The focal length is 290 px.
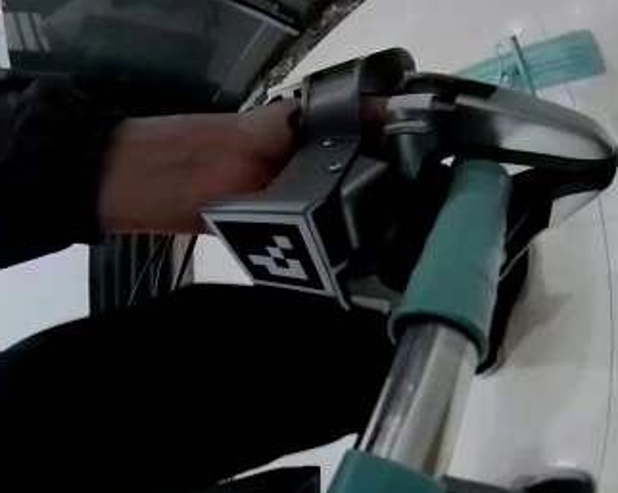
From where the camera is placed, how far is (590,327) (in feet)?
1.09

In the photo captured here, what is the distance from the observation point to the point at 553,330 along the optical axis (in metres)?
0.38

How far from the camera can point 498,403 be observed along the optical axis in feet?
1.41

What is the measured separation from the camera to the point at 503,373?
436 millimetres

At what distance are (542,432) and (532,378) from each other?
0.349 feet

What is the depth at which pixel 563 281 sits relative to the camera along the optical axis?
387 millimetres

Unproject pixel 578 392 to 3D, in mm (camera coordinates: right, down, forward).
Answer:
(452, 215, 319)

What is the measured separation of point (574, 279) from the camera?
37.2cm

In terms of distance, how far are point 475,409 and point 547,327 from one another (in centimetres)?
22.7

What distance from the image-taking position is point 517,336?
0.43 metres

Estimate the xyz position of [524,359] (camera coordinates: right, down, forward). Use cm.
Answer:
(39.2, 18.5, 41.1)

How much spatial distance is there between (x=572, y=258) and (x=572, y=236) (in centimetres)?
3.7

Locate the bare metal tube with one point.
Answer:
[421, 384]

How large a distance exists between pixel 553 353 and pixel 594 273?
156 millimetres

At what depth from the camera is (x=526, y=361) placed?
0.41 meters
